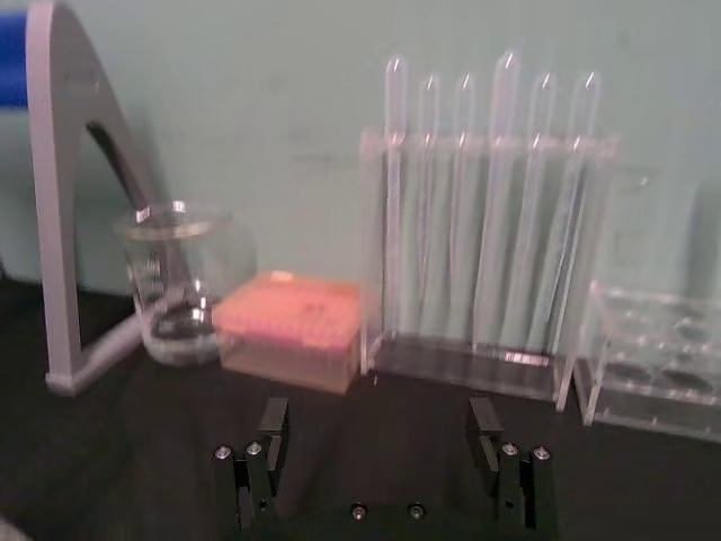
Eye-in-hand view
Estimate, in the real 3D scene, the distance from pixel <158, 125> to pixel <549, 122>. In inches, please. 13.3
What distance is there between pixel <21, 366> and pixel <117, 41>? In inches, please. 11.7
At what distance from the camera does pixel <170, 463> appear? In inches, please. 10.9
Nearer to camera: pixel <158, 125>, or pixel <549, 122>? pixel <549, 122>
